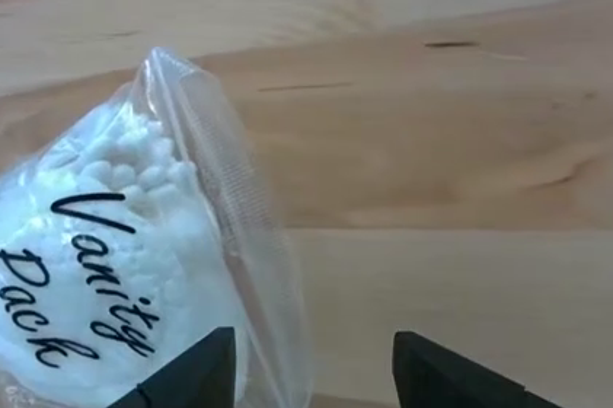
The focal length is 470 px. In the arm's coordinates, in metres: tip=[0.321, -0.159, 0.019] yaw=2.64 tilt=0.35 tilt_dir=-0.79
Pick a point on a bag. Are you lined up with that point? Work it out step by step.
Bag: at (114, 248)
Spot straight below the gripper: (326, 332)
Gap right in the picture ≈ -0.057 m
Gap up in the picture ≈ 0.019 m
Picture right, in the arm's axes = (cos(yaw), sin(yaw)) = (cos(2.64), sin(2.64)) = (-0.877, 0.481)
Picture up, in the arm's axes = (-sin(yaw), cos(yaw)) = (-0.481, -0.877)
Move = gap right × picture right + gap up × picture up = -0.057 × (-0.877, 0.481) + 0.019 × (-0.481, -0.877) = (0.041, -0.044) m
Target = tip + move = (0.321, -0.159) + (0.041, -0.044) = (0.362, -0.203) m
Distance to move = √(0.041² + (-0.044)²) = 0.060 m
Lined up (within 0.02 m)? 0.060 ≥ 0.02, so no
